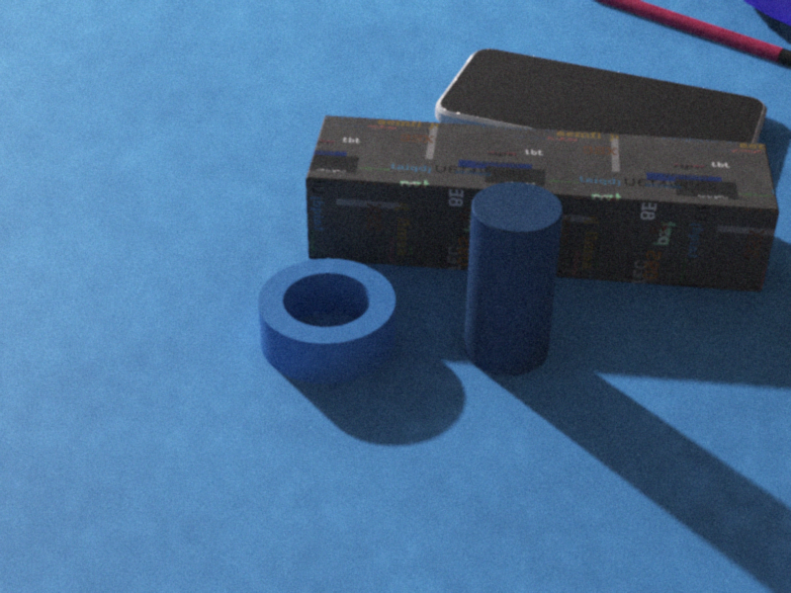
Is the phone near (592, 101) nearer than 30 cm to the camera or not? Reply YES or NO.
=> NO
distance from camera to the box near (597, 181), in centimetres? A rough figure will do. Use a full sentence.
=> The box near (597, 181) is at a depth of 51 cm.
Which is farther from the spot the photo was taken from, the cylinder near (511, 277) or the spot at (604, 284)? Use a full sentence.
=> Of the pair the cylinder near (511, 277) and the spot at (604, 284), the one farther out is the spot at (604, 284).
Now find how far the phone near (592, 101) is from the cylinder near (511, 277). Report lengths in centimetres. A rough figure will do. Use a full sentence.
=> The 3D distance between the cylinder near (511, 277) and the phone near (592, 101) comes to 20 cm.
